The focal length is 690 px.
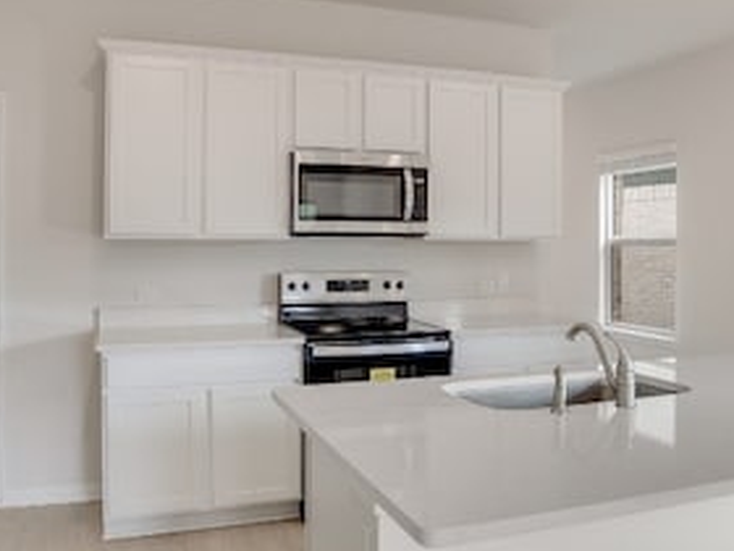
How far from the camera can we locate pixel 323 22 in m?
3.87

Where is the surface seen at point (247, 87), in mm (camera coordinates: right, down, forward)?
(-598, -938, 3417)

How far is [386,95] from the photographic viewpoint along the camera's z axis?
3.66 metres

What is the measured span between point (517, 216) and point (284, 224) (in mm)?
1372

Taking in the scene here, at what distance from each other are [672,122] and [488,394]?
3.89m

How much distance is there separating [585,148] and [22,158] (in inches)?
178

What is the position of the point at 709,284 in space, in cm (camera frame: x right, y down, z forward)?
(239, 6, 484)

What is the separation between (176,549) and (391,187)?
6.58 ft

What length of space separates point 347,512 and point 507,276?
2.85 meters

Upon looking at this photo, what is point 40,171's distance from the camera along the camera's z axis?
3.46 metres

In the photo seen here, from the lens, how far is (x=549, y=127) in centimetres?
403

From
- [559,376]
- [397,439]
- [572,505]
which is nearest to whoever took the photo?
[572,505]

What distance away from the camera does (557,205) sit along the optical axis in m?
4.06

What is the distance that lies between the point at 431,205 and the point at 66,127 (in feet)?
6.36

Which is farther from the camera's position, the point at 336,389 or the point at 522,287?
the point at 522,287

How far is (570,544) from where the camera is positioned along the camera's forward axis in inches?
59.1

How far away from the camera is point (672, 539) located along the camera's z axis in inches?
62.9

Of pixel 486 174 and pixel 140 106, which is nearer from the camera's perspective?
pixel 140 106

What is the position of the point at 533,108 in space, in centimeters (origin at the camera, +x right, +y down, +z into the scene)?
(96, -97, 399)

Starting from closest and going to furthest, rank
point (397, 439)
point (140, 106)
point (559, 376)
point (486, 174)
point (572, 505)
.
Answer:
point (572, 505)
point (397, 439)
point (559, 376)
point (140, 106)
point (486, 174)

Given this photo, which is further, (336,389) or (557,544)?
(336,389)

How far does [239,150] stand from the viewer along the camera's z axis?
3.42 m

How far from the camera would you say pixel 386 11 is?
400cm
